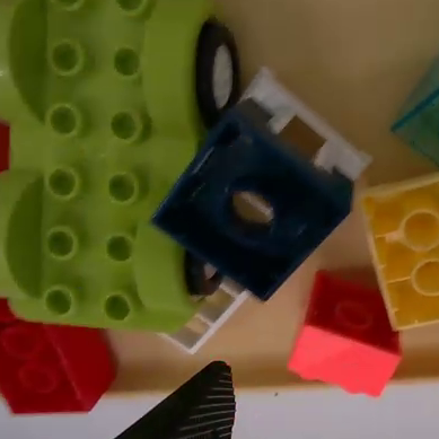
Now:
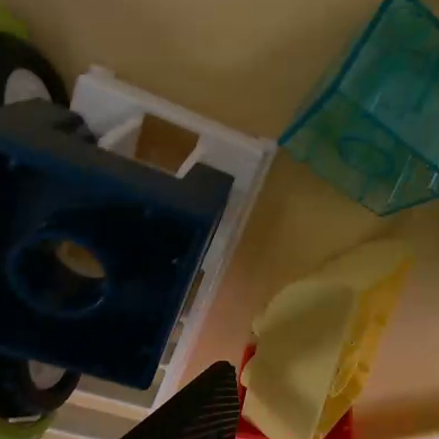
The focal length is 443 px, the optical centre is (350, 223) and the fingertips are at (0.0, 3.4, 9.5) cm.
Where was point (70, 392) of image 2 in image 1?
[219, 287]
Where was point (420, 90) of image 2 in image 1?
out of view
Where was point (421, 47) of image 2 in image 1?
out of view
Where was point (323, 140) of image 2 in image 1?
[426, 127]
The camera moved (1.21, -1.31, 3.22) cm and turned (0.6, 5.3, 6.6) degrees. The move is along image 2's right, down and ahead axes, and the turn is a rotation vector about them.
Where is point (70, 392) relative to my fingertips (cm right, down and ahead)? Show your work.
In image 1: (219, 287)
Lens distortion: small
With the camera's turn undone = (219, 287) rotated by (-0.6, -5.3, -6.6) degrees = (182, 311)
Disparity in x = 182 − 70 = 112 px
Pixels from centre = 182 − 350 = -168 px
Depth = (focal length × move right − pixels from centre × move ahead) ÷ disparity = (443 × 1.21 − (-168) × 3.22) ÷ 112 = (536.03 − (-540.96)) ÷ 112 = 1076.99 ÷ 112 = 9.6 cm
Right of the camera = (x − centre x) × depth ÷ focal length = (70 − 350) × 9.6 ÷ 443 = -6.1 cm
Down from the camera = (y − centre y) × depth ÷ focal length = (392 − 223) × 9.6 ÷ 443 = 3.7 cm
Offset = (right, down, depth) − fingertips = (-6.1, 3.7, 9.6) − (0.0, 3.4, 9.5) = (-6.1, 0.3, 0.1) cm
Would closing now pinch that exact spot? no
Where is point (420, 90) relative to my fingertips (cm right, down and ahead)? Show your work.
In image 1: out of view, so can't triangulate
Depth ≈ 8.7 cm
Right of the camera = (x − centre x) × depth ÷ focal length = (420 − 350) × 8.7 ÷ 443 = 1.4 cm
Down from the camera = (y − centre y) × depth ÷ focal length = (90 − 223) × 8.7 ÷ 443 = -2.6 cm
Offset = (right, down, depth) − fingertips = (1.4, -2.6, 8.7) − (0.0, 3.4, 9.5) = (1.4, -6.0, -0.8) cm
Would closing now pinch that exact spot? no
